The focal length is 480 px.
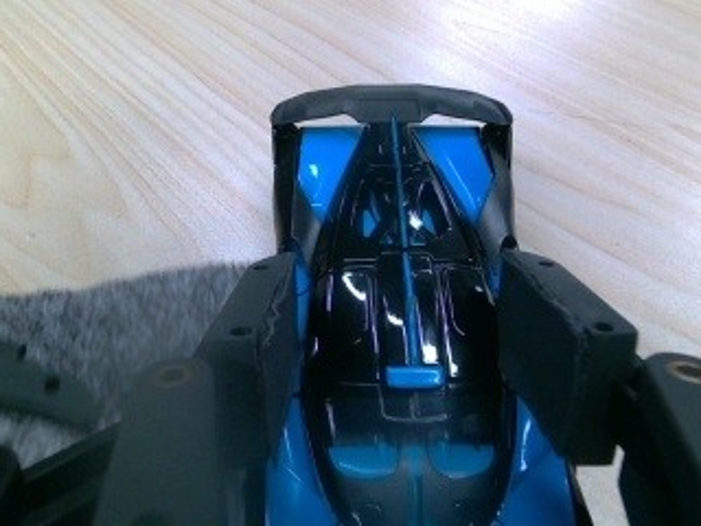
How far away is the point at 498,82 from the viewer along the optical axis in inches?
7.47

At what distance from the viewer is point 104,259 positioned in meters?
0.150

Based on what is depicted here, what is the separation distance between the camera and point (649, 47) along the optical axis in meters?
0.200

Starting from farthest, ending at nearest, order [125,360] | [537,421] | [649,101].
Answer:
1. [649,101]
2. [125,360]
3. [537,421]

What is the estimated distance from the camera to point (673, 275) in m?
0.143

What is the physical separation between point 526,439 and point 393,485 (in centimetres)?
2.5

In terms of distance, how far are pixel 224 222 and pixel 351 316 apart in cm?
8.2

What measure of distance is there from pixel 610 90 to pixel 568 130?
0.031m

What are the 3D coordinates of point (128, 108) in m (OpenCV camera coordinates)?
(-0.087, -0.060, 0.186)

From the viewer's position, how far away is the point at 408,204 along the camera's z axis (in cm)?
10.3

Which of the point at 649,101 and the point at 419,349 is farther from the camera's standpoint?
the point at 649,101

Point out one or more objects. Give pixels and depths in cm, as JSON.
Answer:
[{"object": "toy car", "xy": [404, 327], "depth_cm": 8.8}]

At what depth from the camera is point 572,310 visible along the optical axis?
7.1 centimetres

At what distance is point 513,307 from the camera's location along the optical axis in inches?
3.33

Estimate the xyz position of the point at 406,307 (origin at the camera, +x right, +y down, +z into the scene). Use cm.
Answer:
(1.0, 0.8, 8.9)

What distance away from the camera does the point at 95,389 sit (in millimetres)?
100

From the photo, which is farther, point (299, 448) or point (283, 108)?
point (283, 108)

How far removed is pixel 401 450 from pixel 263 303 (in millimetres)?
34
